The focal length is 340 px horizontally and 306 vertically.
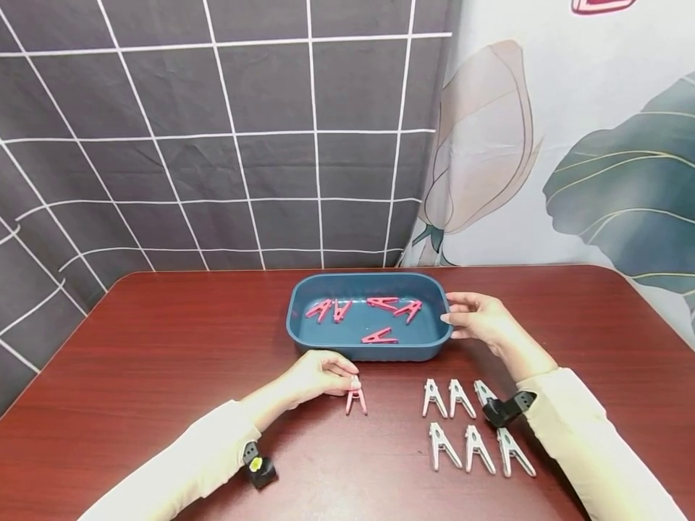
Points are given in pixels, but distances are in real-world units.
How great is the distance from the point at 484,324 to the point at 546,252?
1.119ft

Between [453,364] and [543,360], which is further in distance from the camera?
[453,364]

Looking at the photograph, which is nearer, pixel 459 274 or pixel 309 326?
pixel 309 326

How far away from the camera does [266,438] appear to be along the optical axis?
43.5 centimetres

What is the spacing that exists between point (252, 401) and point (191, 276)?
40.5 centimetres

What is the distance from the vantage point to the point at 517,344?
411 mm

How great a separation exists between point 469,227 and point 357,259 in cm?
21.8

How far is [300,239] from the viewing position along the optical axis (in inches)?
25.91

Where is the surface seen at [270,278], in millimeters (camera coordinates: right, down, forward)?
(-159, 41, 689)

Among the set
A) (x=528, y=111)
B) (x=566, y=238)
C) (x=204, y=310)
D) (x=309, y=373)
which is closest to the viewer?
(x=309, y=373)

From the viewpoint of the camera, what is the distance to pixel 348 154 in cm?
54.1

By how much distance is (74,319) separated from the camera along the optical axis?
1.884 ft

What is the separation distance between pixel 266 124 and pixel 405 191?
25.2 centimetres

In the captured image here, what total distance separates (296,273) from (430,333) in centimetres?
30.7

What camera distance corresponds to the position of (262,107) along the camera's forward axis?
489mm

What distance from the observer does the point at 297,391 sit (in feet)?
1.336

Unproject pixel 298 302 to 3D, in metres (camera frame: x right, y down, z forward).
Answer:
(-0.089, 0.084, 0.605)

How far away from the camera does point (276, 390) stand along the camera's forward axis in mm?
400

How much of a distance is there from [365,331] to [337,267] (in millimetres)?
194

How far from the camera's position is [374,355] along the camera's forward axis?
1.665ft

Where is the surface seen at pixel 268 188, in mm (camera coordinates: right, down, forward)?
(-137, -139, 579)

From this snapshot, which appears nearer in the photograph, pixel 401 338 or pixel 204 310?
pixel 401 338

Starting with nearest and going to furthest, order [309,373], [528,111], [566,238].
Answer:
[309,373] → [528,111] → [566,238]
